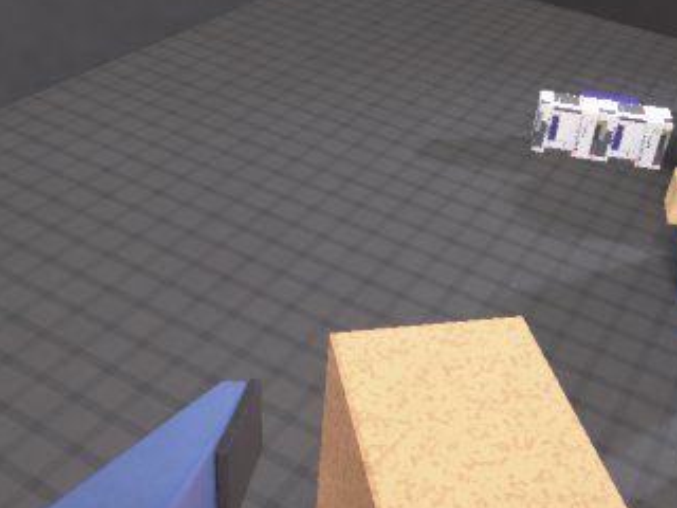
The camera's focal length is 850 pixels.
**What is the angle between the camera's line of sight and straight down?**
54°

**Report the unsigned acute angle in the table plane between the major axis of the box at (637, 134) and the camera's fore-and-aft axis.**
82°

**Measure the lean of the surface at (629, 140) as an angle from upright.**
0°

